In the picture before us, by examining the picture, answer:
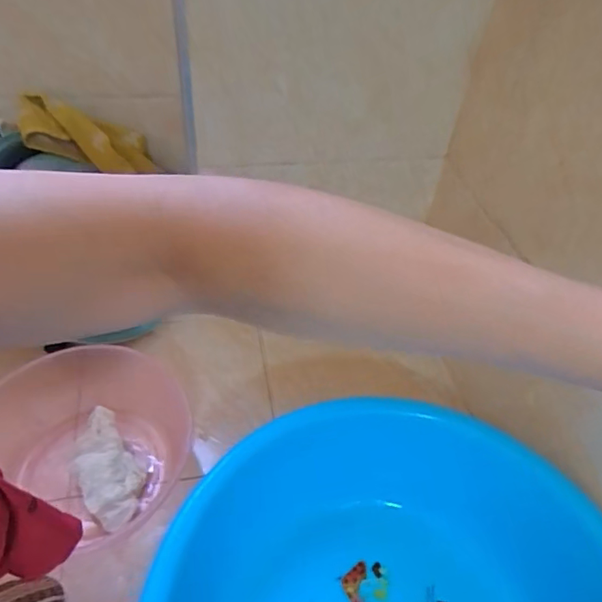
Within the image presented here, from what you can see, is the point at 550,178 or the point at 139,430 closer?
the point at 550,178

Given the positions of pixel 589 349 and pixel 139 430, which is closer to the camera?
pixel 589 349

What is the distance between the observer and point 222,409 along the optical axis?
2.640ft

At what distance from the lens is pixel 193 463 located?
771mm

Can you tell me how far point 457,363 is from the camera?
82.6cm

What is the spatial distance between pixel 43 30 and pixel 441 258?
2.782 ft

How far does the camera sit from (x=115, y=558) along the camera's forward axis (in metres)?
0.640

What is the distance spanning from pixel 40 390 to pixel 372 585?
547 millimetres

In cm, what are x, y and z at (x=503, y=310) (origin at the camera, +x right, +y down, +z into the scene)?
(8.3, 0.4, 20.8)

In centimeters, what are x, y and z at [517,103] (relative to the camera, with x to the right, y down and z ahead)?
(28.0, -25.6, 65.5)

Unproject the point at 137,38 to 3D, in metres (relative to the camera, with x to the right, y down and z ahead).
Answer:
(-0.259, -0.417, 0.804)

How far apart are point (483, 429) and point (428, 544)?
17.0 cm

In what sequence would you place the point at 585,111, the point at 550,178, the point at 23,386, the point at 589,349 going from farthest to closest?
the point at 23,386, the point at 550,178, the point at 585,111, the point at 589,349

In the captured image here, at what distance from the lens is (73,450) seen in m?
0.680

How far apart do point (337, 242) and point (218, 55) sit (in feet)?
1.861

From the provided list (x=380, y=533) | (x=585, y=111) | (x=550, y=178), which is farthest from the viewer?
(x=380, y=533)

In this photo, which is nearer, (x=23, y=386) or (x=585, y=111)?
(x=585, y=111)

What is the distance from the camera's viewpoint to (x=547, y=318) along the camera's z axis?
203 mm

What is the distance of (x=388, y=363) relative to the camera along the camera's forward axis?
87.0 centimetres

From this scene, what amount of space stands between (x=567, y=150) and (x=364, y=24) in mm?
312

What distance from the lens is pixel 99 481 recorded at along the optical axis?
65.6cm

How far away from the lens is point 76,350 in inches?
28.96

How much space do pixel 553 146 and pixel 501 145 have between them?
0.362ft
